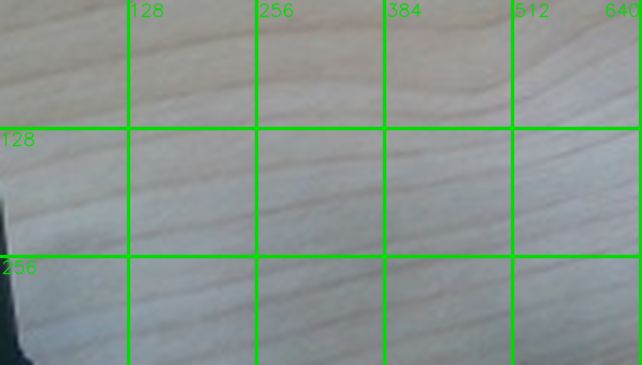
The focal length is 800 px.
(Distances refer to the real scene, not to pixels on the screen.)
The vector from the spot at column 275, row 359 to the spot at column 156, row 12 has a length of 7 cm.
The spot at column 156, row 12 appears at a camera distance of 15 cm.
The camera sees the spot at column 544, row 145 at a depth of 14 cm.
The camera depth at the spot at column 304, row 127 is 14 cm.
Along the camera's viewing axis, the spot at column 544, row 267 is 12 cm out.
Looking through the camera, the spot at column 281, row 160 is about 13 cm away.
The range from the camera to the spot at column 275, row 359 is 11 cm.
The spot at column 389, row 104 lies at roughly 14 cm from the camera.
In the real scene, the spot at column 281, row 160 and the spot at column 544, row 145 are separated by 4 cm, point to point.
